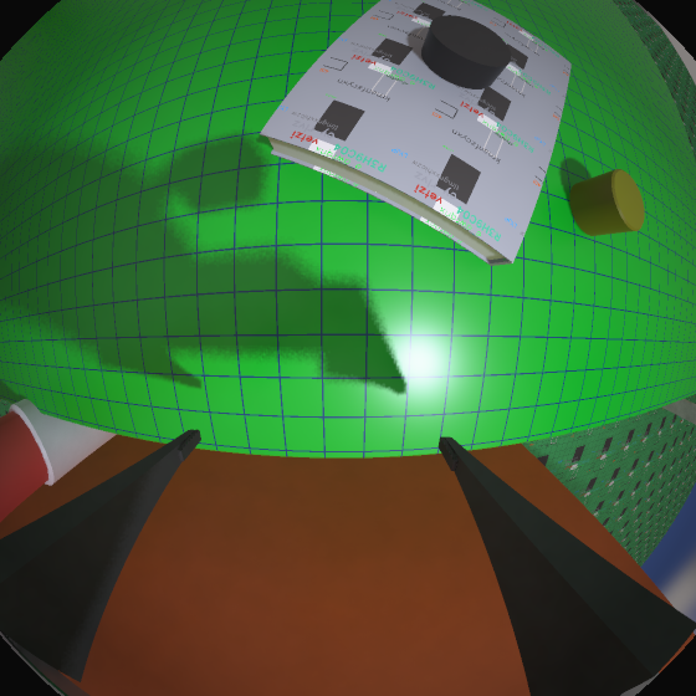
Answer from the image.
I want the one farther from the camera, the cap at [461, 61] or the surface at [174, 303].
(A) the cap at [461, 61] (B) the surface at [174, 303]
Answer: B
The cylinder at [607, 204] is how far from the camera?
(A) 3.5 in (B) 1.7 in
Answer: A
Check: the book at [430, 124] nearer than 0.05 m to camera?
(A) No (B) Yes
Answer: A
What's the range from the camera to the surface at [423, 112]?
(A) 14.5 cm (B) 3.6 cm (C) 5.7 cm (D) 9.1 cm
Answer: D
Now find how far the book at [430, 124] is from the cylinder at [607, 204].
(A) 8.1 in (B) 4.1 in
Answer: B
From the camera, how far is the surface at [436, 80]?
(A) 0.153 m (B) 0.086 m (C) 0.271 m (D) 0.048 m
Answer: B
